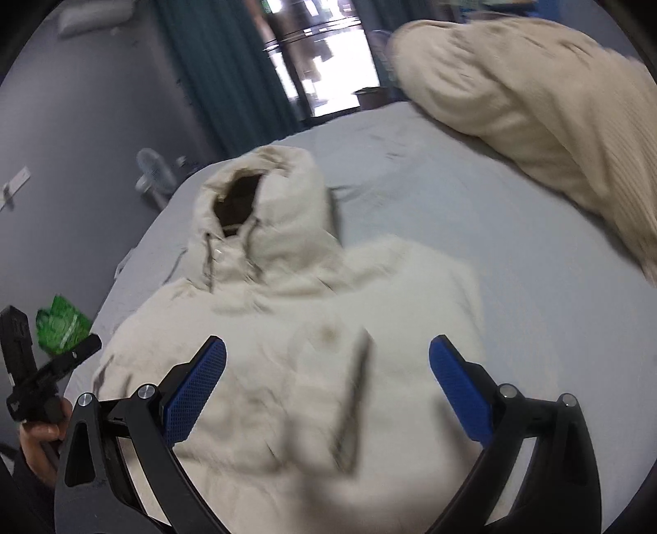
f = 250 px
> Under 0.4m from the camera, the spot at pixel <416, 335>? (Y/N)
Y
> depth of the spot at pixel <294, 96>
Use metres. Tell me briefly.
1.970m or so.
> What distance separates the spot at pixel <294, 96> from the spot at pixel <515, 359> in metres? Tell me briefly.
2.526m
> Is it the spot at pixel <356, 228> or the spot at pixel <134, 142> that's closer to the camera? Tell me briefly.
The spot at pixel <356, 228> is nearer.
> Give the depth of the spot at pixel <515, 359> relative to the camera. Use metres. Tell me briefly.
Looks like 0.196m.
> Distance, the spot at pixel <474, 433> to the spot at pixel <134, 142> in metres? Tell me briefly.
Roughly 2.370m in a straight line.
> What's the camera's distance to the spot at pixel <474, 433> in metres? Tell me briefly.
Roughly 0.061m from the viewpoint.
